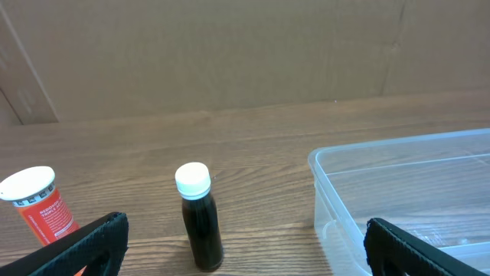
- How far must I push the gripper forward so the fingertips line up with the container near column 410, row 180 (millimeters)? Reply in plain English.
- The fingertips would draw even with the container near column 410, row 180 after a forward move of 160 millimeters.
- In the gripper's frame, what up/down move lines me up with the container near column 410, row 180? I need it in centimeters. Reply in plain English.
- In the gripper's own frame, the vertical correction needed to align with the container near column 410, row 180 is 9.3 centimeters down.
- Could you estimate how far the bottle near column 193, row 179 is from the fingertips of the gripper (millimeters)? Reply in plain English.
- The distance from the fingertips to the bottle near column 193, row 179 is 122 millimeters.
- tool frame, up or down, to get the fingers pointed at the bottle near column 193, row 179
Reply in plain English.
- In gripper coordinates, the vertical direction toward the bottle near column 193, row 179 is down.
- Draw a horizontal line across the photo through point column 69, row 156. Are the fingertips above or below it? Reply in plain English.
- In the photo, the fingertips are below point column 69, row 156.
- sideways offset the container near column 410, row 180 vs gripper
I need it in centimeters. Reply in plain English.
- The side-to-side move that centers the gripper on the container near column 410, row 180 is 18.7 centimeters to the right.
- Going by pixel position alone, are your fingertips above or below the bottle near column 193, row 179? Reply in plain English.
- The fingertips appear below the bottle near column 193, row 179 in the image.
